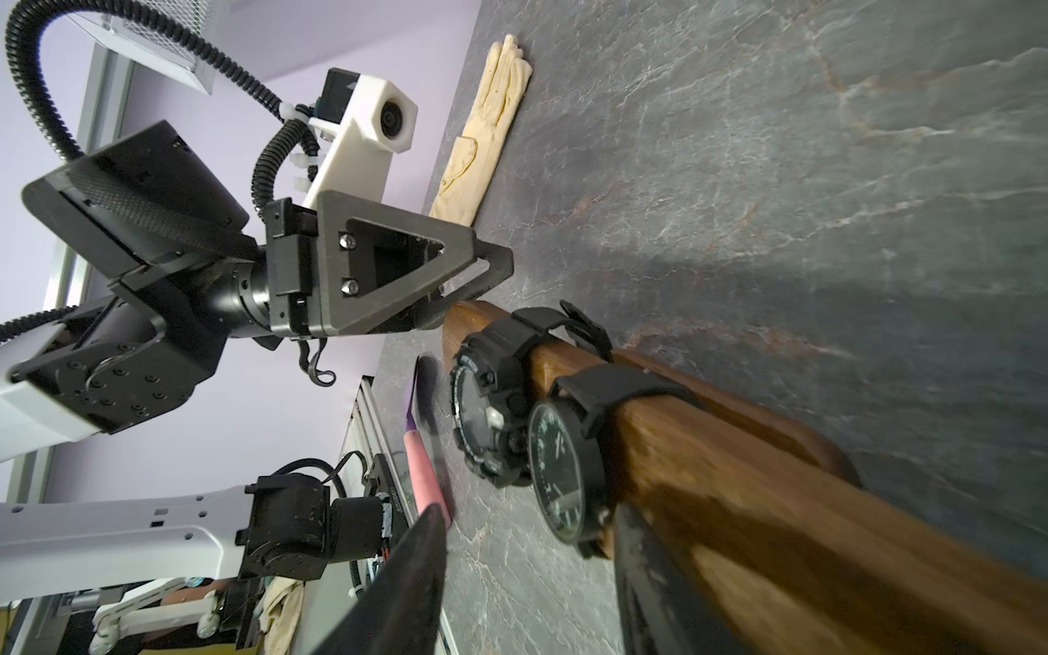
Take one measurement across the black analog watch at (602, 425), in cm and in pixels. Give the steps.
Actual span ≈ 5.4 cm
Edge pixels: (541, 510), (642, 371)
Span in the image = √((642 - 541)² + (510 - 371)²) = 172 px
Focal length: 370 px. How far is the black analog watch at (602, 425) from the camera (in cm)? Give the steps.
Depth = focal length · actual span / span in the image = 370 · 5.4 / 172 = 11.6 cm
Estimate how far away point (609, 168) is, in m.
0.263
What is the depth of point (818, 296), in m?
0.148
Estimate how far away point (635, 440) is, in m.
0.101
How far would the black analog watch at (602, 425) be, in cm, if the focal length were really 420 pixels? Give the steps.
Depth = focal length · actual span / span in the image = 420 · 5.4 / 172 = 13.2 cm
